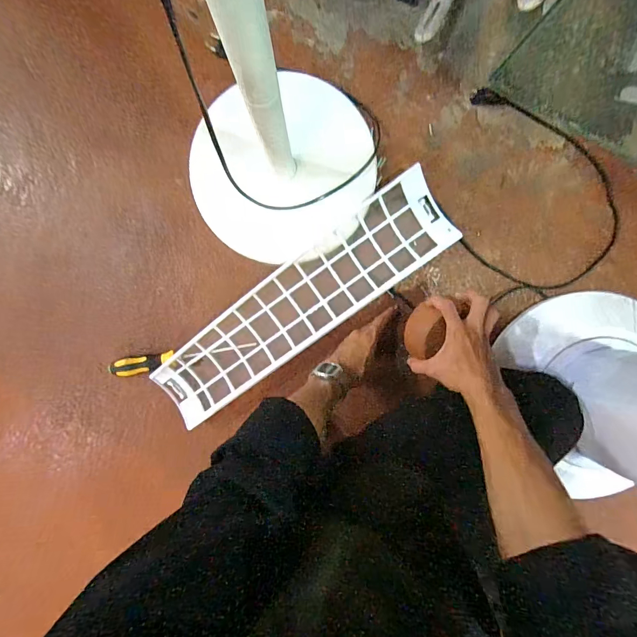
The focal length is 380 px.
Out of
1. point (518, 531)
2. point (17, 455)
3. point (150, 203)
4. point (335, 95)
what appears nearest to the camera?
point (518, 531)

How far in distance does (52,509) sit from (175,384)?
0.387m

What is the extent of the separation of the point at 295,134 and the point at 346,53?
0.159 meters

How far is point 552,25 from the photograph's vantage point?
57.4 centimetres

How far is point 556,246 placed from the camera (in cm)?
63.3

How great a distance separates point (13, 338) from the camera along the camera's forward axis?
68.8 cm

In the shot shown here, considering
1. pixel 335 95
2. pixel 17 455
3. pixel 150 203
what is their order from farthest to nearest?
pixel 17 455 → pixel 150 203 → pixel 335 95

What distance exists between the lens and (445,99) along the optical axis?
60.8cm

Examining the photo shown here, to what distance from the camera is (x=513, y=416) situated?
43.3cm

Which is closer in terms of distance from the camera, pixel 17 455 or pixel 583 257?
pixel 583 257

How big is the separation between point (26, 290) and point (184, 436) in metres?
0.369

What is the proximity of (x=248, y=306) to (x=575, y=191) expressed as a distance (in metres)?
0.557

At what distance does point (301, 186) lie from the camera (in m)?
0.605

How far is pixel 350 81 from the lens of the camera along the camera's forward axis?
60.1 cm

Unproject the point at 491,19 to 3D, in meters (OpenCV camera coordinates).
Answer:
(0.261, -0.453, 0.583)

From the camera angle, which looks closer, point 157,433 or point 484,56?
point 484,56

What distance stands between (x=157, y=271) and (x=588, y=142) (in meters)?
0.730

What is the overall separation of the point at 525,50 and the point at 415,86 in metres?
0.170

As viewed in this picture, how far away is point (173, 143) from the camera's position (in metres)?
0.614

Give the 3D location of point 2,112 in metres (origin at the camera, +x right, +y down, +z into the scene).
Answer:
(-0.493, -0.322, 0.601)

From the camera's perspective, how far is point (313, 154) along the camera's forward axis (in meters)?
0.595

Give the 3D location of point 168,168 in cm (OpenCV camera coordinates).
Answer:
(-24.1, -24.1, 61.9)
